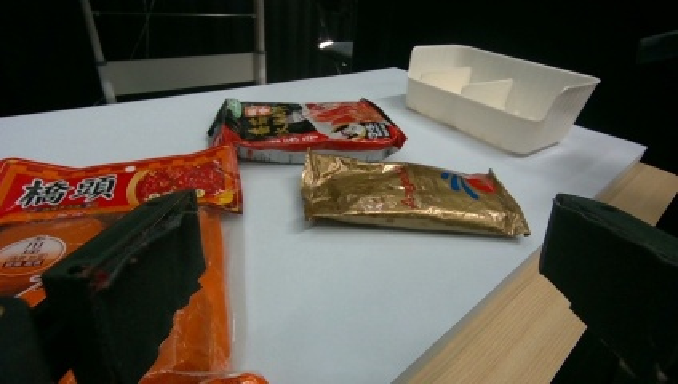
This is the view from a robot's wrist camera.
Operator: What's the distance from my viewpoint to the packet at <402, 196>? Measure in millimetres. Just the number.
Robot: 291
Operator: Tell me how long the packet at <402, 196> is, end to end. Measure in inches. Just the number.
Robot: 7.5
